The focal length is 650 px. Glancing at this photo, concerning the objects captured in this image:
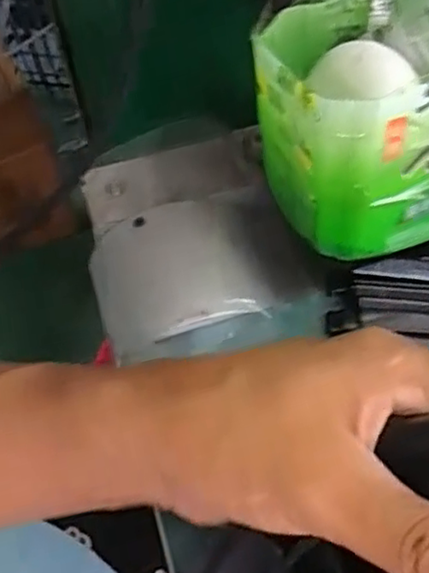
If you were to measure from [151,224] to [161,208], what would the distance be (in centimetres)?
1.0

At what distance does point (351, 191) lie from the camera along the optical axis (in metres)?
0.24

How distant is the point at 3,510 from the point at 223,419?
0.11 m

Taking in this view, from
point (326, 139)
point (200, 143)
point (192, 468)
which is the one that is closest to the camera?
point (192, 468)

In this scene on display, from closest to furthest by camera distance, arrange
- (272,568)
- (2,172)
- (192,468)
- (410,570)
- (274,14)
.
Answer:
(410,570)
(192,468)
(272,568)
(274,14)
(2,172)

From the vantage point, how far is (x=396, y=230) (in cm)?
27.2

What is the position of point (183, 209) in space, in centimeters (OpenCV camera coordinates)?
(-1.6, -4.2, 34.4)

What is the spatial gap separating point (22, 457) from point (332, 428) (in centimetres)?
10.8

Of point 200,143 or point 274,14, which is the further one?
point 200,143

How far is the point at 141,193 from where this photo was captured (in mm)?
345

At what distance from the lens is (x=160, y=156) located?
0.37 metres

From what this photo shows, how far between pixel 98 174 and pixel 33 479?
17.9 centimetres

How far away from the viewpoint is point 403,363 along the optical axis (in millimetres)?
188

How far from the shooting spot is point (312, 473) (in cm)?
16.8

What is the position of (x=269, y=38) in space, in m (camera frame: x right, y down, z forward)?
(0.023, -0.102, 0.257)

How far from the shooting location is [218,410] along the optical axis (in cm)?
18.1

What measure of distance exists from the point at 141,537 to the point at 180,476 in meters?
0.35

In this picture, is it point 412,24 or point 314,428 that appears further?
point 412,24

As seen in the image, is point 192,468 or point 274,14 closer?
point 192,468

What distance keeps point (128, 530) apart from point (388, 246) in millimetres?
332

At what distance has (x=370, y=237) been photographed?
0.889 ft

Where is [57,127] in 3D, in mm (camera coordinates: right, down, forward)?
(-359, -364, 1473)

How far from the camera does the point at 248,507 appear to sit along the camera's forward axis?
0.18 meters
